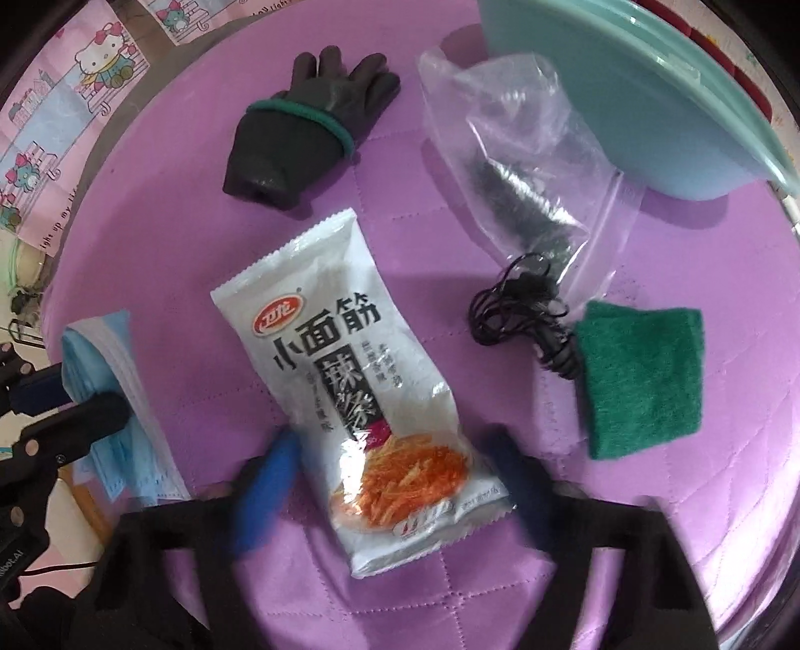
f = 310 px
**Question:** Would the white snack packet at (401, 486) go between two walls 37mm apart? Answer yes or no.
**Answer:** no

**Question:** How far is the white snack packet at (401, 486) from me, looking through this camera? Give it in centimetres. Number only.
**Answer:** 10.0

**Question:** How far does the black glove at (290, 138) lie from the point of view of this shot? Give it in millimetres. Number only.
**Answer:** 103

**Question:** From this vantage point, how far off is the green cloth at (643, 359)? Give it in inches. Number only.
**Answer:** 3.8

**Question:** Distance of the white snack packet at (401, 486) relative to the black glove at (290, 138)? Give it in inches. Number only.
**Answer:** 5.7

